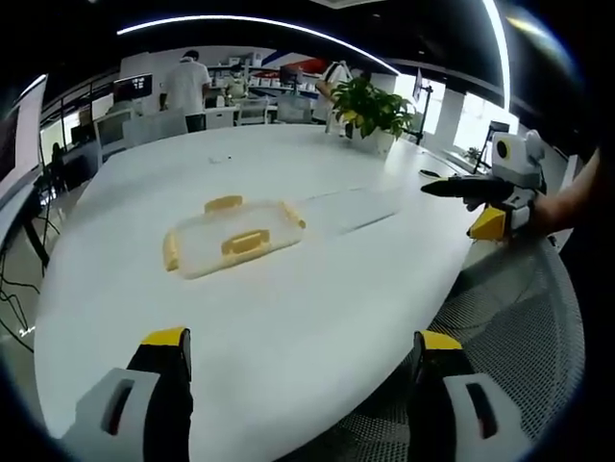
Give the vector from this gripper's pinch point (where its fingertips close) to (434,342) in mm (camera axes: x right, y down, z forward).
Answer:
(71, 4, -43)

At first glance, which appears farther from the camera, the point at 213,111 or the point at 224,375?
the point at 213,111

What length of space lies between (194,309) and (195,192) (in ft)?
0.853

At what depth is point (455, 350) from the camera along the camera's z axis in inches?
2.70

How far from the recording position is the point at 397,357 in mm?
165

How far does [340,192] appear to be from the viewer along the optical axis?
420 mm

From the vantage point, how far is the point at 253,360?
0.152m

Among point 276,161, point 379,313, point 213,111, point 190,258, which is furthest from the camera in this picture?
point 213,111

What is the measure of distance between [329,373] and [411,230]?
0.302 m

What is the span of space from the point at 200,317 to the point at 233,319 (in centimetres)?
3.4

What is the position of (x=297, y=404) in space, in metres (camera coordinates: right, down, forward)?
(-0.006, 0.136, 0.126)

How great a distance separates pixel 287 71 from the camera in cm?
330.6

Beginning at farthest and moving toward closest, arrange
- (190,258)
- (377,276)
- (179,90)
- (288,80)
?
(288,80)
(179,90)
(377,276)
(190,258)

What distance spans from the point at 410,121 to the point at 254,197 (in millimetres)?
724

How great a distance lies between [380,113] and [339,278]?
0.717 m

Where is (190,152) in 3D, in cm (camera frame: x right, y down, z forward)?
(-38.4, -28.9, 56.7)

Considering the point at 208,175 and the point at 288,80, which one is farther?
the point at 288,80

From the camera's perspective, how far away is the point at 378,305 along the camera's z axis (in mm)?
214

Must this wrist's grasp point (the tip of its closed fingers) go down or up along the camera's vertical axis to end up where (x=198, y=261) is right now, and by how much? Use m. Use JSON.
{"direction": "up", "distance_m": 0.022}

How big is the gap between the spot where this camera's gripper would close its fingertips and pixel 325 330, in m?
0.076

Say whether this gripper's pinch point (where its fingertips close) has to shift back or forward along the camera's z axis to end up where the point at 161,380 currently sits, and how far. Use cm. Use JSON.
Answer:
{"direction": "back", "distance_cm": 7.7}

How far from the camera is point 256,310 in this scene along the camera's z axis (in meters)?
0.192

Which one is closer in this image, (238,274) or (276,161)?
(238,274)

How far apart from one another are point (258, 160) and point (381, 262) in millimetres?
428

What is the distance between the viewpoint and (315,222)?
0.321 meters

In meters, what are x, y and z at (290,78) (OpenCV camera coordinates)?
(-0.300, -3.461, 3.411)

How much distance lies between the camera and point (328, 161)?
1.923 ft
